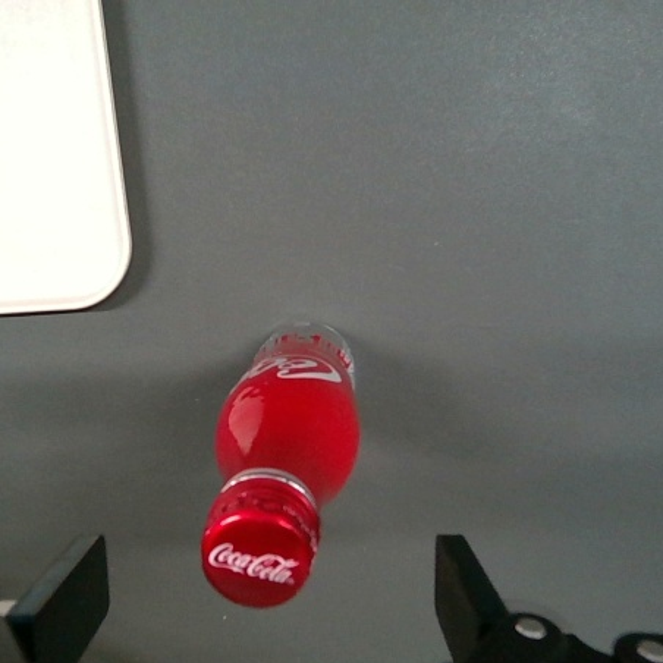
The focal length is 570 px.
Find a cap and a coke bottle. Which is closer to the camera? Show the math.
Cap: pixel (261, 528), depth ≈ 12.9 cm
Coke bottle: pixel (288, 418), depth ≈ 17.8 cm
Depths: 12.9 < 17.8
Closer to the camera: cap
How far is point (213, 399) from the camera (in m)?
0.312
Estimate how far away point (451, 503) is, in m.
0.318
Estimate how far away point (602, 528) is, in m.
0.317
